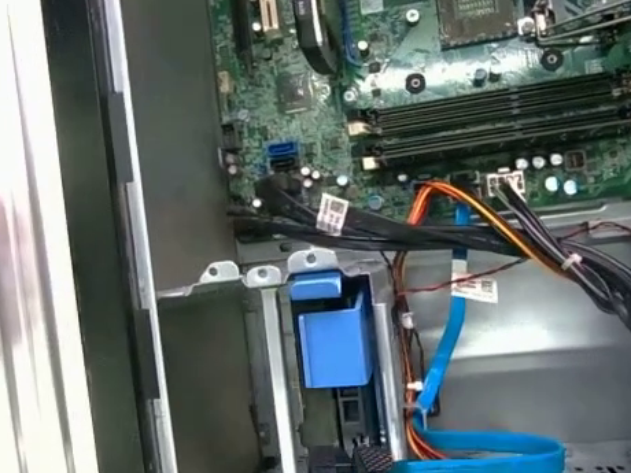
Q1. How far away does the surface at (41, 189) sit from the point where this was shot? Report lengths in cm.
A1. Estimated at 39.4 cm.

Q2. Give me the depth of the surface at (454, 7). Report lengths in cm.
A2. It's roughly 31.6 cm from the lens.

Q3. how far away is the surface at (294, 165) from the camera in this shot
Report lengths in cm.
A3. It's roughly 32.9 cm from the lens.

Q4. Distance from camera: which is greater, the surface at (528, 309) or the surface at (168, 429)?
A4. That's the surface at (528, 309).

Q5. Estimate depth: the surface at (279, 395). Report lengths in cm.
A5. I'd estimate 19.2 cm.

